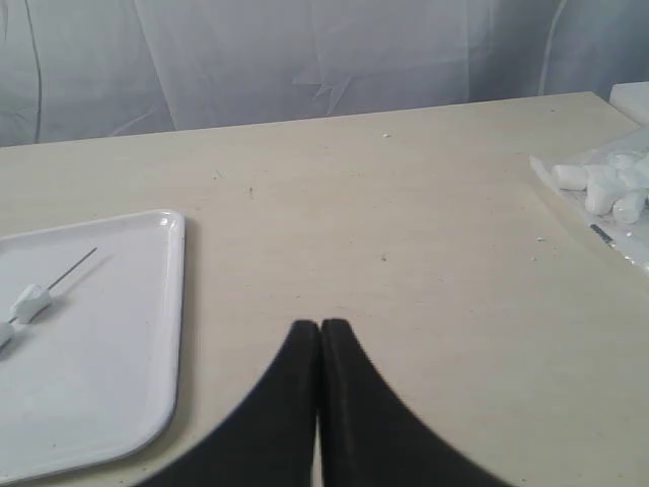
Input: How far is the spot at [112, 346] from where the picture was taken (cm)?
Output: 36.4
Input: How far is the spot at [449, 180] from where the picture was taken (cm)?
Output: 52.0
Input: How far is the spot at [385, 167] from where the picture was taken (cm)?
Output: 55.6
